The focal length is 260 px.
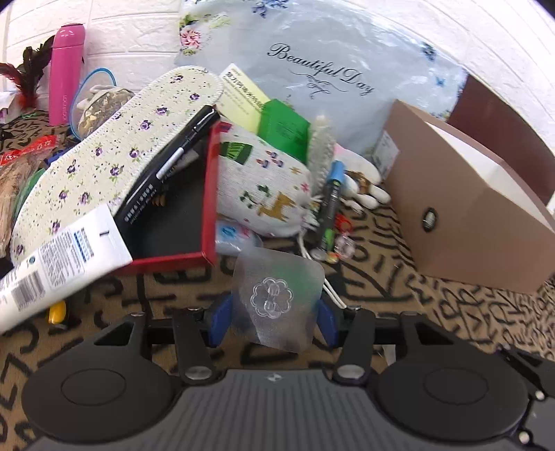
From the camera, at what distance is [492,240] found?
18.8cm

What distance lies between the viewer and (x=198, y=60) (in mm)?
326

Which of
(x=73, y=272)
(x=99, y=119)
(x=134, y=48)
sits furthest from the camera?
(x=134, y=48)

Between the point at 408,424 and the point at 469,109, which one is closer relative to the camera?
the point at 408,424

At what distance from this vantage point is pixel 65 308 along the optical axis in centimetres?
11.8

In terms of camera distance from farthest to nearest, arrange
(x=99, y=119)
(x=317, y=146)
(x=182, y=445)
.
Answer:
(x=317, y=146) > (x=99, y=119) > (x=182, y=445)

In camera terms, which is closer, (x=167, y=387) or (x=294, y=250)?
(x=167, y=387)

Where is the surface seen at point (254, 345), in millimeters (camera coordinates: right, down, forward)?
(-12, 68, 149)

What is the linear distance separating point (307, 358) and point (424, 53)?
445 mm

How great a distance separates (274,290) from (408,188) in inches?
9.28

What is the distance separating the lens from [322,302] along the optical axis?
12.5 centimetres

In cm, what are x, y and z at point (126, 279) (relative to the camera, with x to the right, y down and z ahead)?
(-10.3, 3.1, 15.9)

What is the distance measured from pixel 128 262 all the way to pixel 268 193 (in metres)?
0.11

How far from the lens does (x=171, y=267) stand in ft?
0.46

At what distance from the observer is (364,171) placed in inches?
12.87

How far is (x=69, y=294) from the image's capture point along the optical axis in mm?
114

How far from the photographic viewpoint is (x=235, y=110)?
0.753 ft

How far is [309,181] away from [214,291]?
4.52 inches

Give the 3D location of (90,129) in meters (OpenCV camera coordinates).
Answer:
(-0.142, -0.081, 0.150)

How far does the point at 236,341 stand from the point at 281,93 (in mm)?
358

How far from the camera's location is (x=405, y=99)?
338 millimetres

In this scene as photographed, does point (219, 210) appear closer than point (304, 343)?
No

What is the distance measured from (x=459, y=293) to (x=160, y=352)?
284mm
